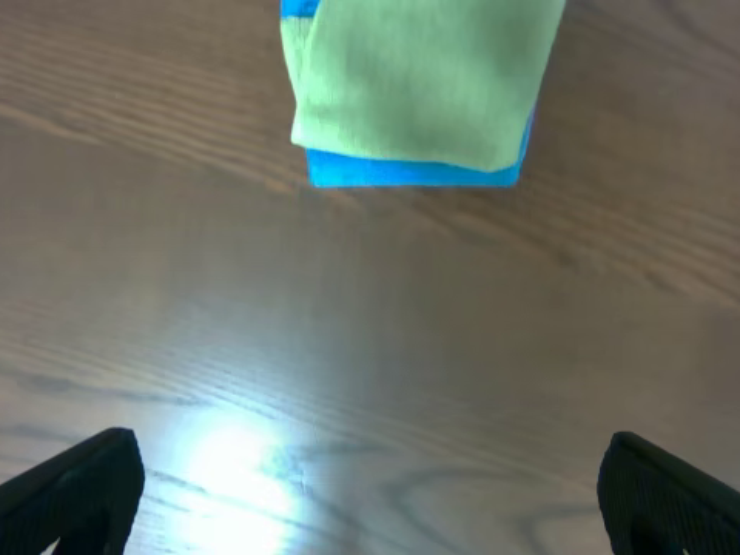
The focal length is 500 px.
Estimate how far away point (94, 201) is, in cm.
40.3
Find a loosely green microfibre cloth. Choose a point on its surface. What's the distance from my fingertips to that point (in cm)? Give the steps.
Where the fingertips would meet: pixel (360, 455), depth ≈ 9.5 cm
Loosely green microfibre cloth: pixel (418, 70), depth ≈ 29.9 cm
Ahead = object depth - fingertip depth = 29.9 - 9.5 = 20.4 cm
Right of the fingertips ≈ 3.2 cm
Down from the fingertips ≈ -15.8 cm
Distance = √(ahead² + right² + down²) = √(20.4² + 3.2² + (-15.8)²) = 26.0 cm
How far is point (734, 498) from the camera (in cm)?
6.7
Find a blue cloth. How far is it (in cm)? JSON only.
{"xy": [336, 170], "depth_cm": 35.5}
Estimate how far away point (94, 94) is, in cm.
40.5
